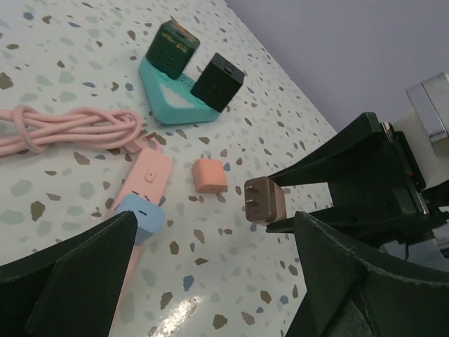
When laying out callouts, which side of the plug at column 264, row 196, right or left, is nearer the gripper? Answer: left
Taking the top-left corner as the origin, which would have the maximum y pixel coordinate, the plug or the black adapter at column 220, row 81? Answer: the plug
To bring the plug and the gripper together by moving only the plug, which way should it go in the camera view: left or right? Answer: left
